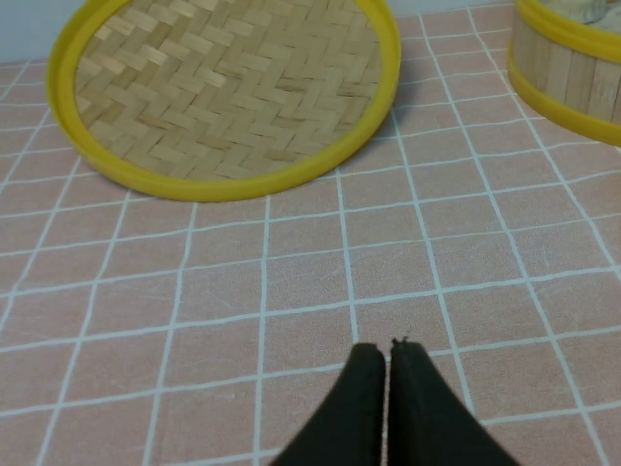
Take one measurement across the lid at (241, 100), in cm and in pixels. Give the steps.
Physical size ≈ 24.2 cm
Edge pixels: (48, 100), (392, 100)
Size in pixels = 392 - 48 = 344 px
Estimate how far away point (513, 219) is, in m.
0.350
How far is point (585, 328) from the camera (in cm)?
28.7
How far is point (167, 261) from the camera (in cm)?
34.6
